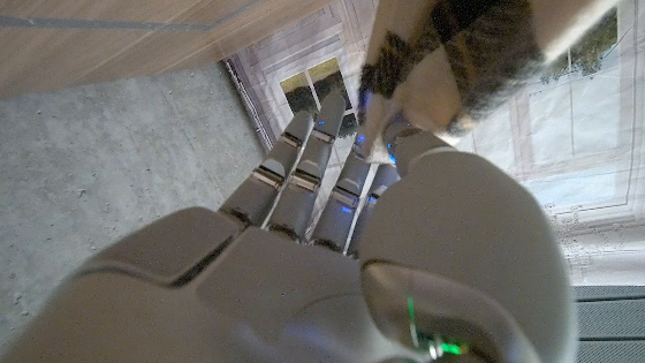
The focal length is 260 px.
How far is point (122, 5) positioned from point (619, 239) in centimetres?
100.4

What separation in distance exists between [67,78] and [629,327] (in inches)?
76.56

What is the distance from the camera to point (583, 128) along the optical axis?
0.511 metres

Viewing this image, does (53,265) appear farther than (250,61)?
No

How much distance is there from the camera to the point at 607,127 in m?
0.494

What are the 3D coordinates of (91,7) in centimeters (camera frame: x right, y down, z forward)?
(-20.4, -14.3, 25.0)

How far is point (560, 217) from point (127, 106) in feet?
3.310

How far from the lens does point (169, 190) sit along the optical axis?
56.6 centimetres

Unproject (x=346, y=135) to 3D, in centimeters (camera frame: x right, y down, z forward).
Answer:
(6.8, -11.8, 70.6)

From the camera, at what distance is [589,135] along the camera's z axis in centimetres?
51.1

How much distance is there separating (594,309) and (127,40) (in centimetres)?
181.9

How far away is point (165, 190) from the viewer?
21.98 inches

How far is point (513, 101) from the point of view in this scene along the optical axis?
0.539m

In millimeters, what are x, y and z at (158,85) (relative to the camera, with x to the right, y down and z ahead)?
(-350, -190, 589)

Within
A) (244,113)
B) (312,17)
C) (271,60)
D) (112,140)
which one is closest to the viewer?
(112,140)

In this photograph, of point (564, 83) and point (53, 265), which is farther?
point (564, 83)

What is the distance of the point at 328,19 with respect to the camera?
0.598 m

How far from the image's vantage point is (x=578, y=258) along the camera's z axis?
0.632 meters

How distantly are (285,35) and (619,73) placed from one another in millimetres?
713

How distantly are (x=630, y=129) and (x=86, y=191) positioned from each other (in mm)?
1028

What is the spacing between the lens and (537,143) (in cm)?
55.3

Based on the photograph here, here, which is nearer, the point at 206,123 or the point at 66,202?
the point at 66,202

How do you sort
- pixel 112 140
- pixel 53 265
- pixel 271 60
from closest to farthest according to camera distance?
pixel 53 265 → pixel 112 140 → pixel 271 60
